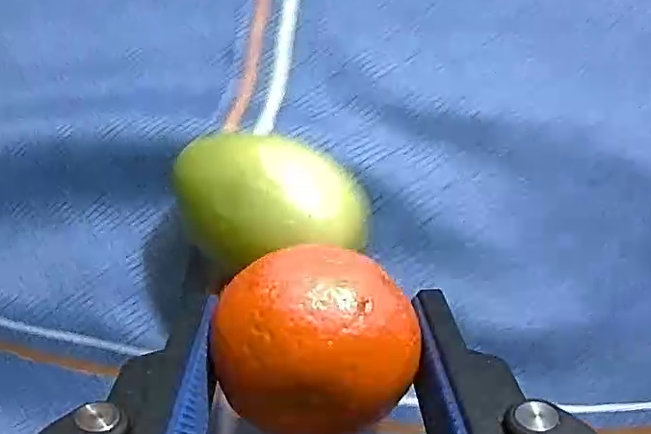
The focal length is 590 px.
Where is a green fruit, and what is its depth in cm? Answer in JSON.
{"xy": [254, 194], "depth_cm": 13.6}
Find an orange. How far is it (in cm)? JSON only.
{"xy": [313, 334], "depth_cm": 9.8}
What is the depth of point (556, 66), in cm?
16.7
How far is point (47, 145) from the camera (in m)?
0.183
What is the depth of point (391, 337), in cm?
10.1
